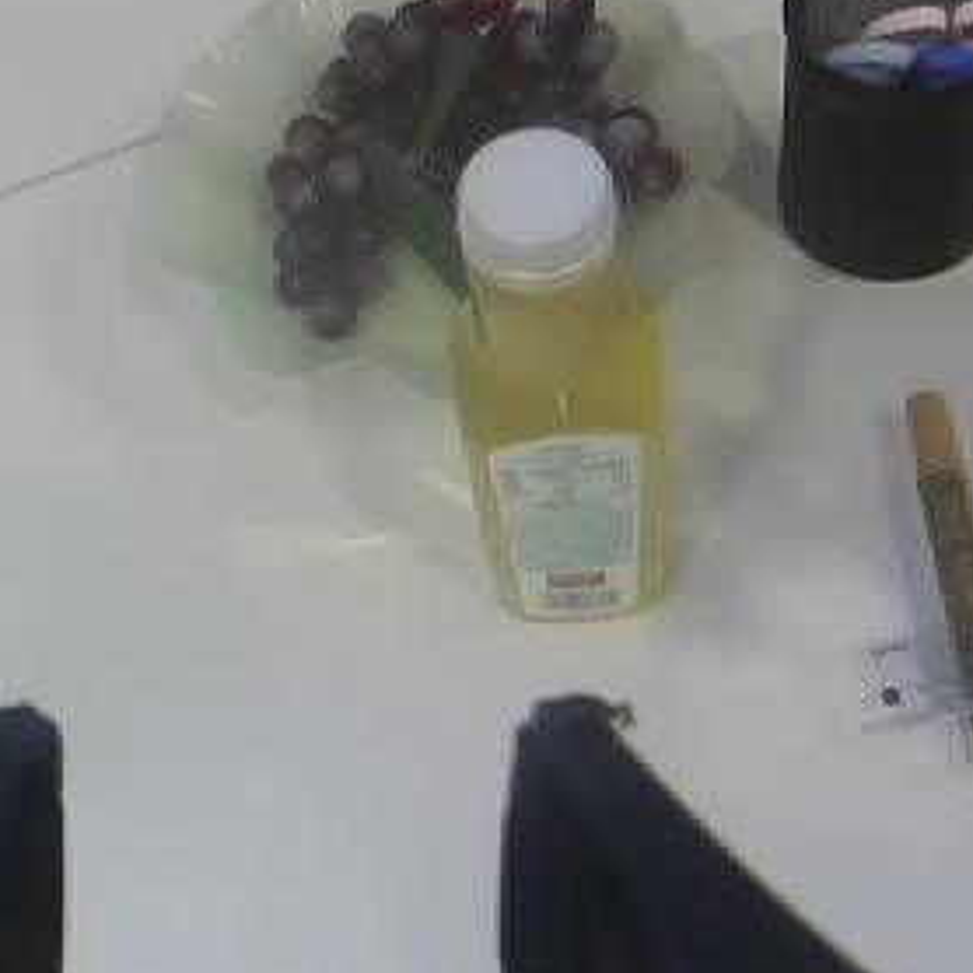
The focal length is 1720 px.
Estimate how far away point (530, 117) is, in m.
0.639
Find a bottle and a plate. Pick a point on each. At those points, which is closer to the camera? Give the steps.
Bottle: pixel (558, 393), depth ≈ 47.3 cm
Plate: pixel (215, 201), depth ≈ 67.6 cm
Compare the depths: 47.3 < 67.6
Answer: bottle
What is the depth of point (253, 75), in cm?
69.5
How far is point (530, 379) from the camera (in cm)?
47.3
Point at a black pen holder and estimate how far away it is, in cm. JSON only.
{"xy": [911, 113], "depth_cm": 55.5}
